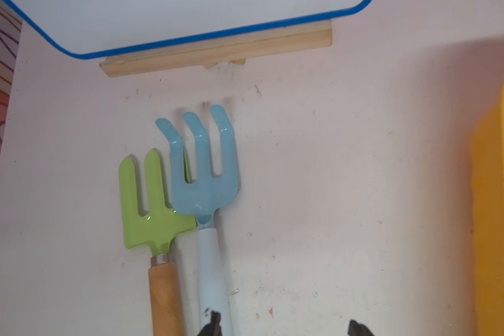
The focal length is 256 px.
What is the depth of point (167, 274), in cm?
21.3
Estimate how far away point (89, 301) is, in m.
0.238
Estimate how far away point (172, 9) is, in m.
0.211
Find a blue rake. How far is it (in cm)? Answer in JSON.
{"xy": [204, 191], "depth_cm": 24.0}
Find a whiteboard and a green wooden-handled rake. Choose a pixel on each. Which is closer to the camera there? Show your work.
Whiteboard: pixel (172, 0), depth ~ 20.5 cm
Green wooden-handled rake: pixel (152, 214), depth ~ 24.3 cm
Compare the depths: 20.5 < 24.3
Closer: whiteboard
